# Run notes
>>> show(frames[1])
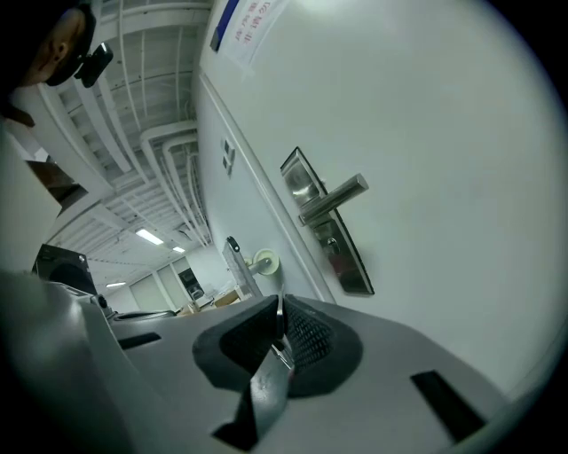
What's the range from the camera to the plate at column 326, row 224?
25.0 centimeters
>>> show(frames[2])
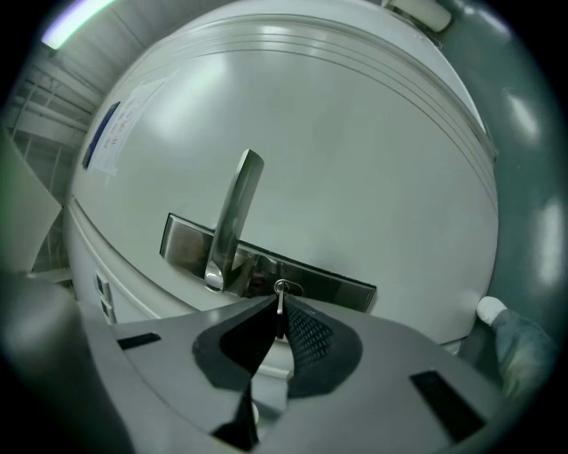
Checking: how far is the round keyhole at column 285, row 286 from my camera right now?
15.6 centimeters
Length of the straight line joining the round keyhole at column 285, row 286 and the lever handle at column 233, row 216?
10.4 centimeters
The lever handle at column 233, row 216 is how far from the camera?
10.5 centimeters
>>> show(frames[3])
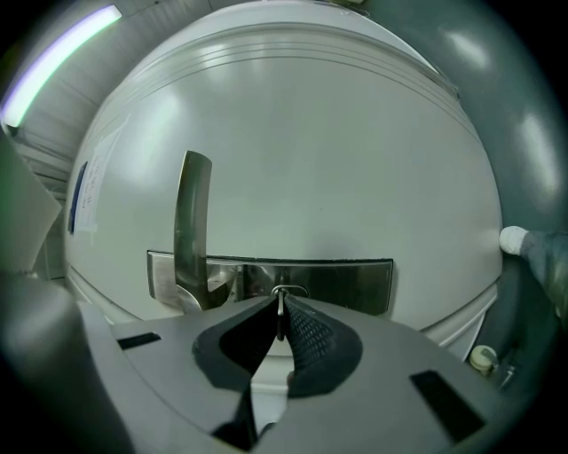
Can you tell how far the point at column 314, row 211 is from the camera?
14.4 centimeters
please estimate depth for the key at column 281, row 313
9.6 centimeters
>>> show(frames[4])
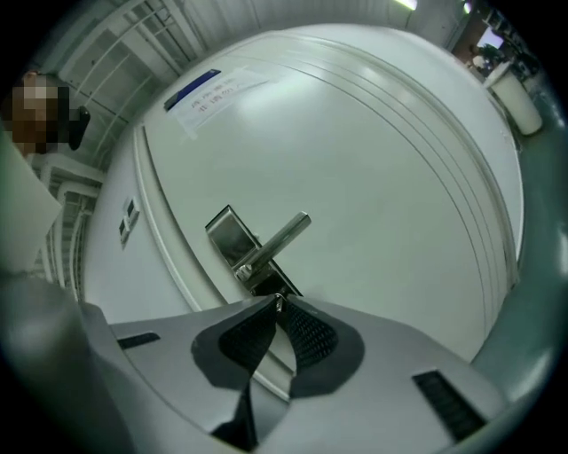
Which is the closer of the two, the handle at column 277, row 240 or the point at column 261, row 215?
The handle at column 277, row 240
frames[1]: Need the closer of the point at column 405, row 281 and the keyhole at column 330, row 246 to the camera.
The point at column 405, row 281
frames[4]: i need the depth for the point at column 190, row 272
26.7 centimeters
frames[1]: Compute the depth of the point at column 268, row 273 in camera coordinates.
57.8 centimeters
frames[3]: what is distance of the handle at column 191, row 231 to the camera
8.2 centimeters
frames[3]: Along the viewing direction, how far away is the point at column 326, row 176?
14.8 centimeters
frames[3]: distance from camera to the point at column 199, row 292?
8.2 centimeters
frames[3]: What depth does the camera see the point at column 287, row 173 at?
14.8 centimeters
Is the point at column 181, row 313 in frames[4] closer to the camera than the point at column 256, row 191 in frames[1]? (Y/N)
Y
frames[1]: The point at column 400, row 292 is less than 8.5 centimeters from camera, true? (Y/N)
N
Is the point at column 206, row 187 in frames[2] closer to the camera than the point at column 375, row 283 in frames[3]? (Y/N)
N
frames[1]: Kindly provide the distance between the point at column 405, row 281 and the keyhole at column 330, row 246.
15.3 centimeters
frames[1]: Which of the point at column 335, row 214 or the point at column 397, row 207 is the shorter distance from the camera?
The point at column 397, row 207
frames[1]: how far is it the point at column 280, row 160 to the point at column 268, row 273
46.3 centimeters
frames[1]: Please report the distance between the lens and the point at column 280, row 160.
28.7 centimeters
